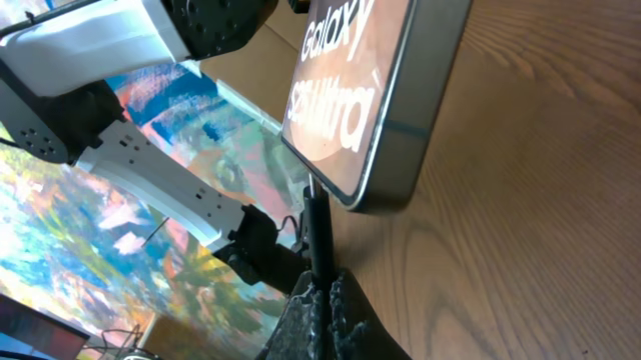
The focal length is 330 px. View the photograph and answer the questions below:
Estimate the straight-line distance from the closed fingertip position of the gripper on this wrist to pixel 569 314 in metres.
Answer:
0.23

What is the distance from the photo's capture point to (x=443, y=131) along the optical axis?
482mm

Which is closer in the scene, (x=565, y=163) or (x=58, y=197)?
(x=565, y=163)

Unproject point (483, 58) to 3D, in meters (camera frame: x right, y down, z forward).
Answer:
(0.259, -0.188, 0.505)

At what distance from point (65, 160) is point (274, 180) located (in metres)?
0.77

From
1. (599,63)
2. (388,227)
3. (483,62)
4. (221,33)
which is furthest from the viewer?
(483,62)

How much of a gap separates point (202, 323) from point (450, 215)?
150.7cm

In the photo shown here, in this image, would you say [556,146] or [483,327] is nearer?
[483,327]

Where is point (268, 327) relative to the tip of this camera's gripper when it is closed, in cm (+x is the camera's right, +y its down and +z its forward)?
(-23.4, 67.7, 144.8)

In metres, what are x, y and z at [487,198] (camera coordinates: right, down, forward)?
(0.178, 0.021, 0.341)

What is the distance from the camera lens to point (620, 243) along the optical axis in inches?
8.81

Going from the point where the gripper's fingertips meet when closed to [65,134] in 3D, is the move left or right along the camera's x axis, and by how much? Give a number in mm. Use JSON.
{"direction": "left", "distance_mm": 262}

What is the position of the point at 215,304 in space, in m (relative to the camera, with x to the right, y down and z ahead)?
(-0.465, 0.575, 1.471)

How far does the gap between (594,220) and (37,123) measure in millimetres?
503

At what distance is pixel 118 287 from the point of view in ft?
4.68

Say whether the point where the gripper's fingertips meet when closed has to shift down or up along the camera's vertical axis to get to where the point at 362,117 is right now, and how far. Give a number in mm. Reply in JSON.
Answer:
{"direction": "up", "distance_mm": 44}

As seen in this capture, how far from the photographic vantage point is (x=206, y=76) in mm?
945

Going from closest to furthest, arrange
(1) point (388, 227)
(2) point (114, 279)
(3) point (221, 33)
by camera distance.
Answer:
(3) point (221, 33) < (1) point (388, 227) < (2) point (114, 279)

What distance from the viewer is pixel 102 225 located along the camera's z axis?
1250 millimetres

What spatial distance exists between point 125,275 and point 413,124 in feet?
5.39

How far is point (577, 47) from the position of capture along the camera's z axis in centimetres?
36.0

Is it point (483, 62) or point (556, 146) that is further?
point (483, 62)

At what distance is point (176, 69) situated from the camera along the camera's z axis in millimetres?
937

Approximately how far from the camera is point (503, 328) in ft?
0.83

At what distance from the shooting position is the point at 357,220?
536mm

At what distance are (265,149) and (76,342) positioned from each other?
108.8 centimetres

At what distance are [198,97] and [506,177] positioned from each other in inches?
34.68
